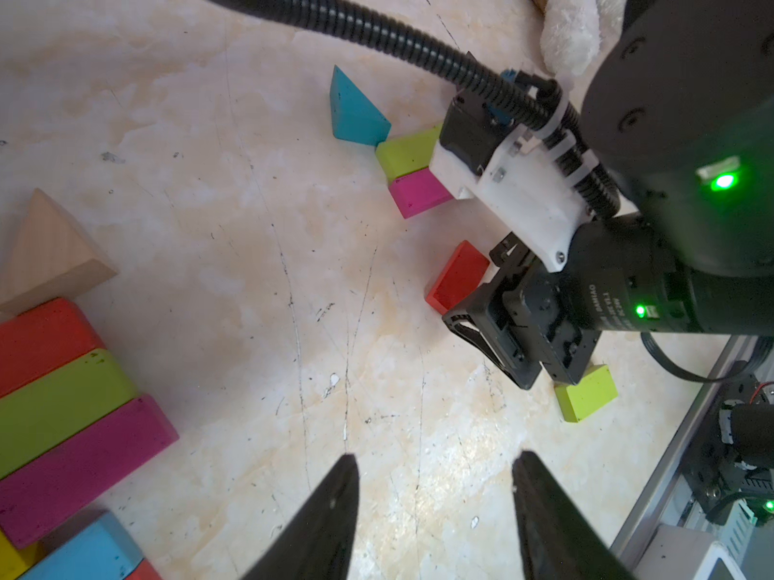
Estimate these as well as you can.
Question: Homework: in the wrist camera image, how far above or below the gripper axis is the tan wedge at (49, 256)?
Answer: Up 3.0 cm.

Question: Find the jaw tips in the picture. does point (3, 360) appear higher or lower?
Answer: Higher.

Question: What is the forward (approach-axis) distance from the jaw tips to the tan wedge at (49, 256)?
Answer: 8.1 cm.

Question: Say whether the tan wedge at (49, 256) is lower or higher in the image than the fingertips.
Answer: Higher.

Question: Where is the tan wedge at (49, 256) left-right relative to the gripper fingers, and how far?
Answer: Left 18.3 cm.

